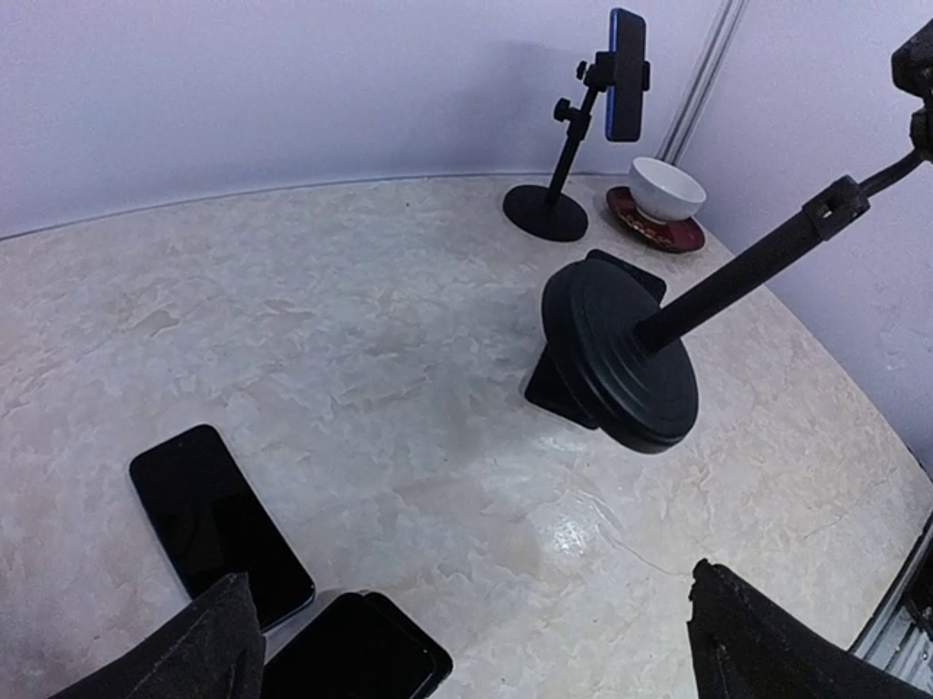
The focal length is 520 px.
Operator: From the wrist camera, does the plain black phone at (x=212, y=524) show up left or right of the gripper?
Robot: left
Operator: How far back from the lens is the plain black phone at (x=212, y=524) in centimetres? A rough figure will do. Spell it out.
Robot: twenty-eight centimetres
